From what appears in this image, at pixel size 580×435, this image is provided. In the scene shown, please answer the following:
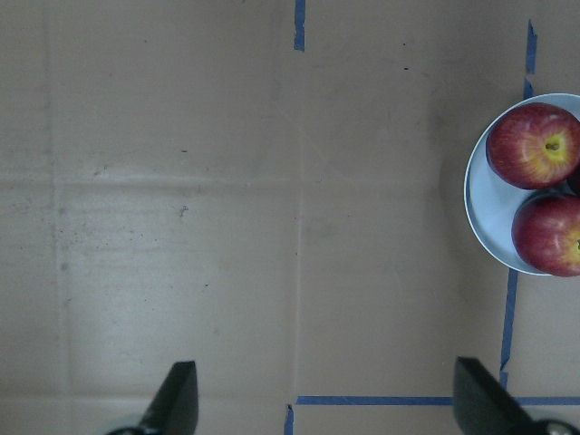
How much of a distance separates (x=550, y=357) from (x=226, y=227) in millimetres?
384

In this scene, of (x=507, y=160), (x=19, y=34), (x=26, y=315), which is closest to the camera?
(x=507, y=160)

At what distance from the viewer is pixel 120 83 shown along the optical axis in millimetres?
416

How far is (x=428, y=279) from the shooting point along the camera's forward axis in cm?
44.8

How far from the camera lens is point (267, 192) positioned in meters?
0.433

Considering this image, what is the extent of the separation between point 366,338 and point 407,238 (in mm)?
117

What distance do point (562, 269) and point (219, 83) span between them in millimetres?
372

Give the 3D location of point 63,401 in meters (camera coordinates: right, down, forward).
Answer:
(-0.253, 0.203, 0.454)

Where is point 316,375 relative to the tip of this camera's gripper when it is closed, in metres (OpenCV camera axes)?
(0.012, 0.116, 0.297)

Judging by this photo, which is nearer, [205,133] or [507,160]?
[507,160]

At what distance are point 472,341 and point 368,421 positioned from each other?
14.6 centimetres

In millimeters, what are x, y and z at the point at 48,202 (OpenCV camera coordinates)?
(-253, -12, 428)

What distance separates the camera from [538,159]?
1.202 feet

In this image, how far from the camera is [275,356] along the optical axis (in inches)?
17.85

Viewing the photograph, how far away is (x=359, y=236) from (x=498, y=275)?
15.7 cm

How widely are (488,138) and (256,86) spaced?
0.763 feet

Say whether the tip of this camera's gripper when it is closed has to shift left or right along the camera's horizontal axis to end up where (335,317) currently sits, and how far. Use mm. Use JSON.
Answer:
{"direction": "right", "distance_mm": 32}

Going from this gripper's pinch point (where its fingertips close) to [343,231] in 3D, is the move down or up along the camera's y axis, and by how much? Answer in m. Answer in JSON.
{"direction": "up", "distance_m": 0.042}

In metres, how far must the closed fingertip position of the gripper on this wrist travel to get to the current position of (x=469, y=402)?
0.052

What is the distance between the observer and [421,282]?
1.469 feet

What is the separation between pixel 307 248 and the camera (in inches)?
17.35

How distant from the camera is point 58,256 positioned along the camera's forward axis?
0.435 m

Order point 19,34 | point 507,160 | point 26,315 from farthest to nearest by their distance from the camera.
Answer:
point 26,315 > point 19,34 > point 507,160

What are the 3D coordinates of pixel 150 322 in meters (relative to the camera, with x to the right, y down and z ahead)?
(-0.154, 0.114, 0.445)

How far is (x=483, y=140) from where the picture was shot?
1.388 feet

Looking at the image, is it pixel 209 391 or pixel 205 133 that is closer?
pixel 205 133

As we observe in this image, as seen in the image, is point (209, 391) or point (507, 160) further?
point (209, 391)
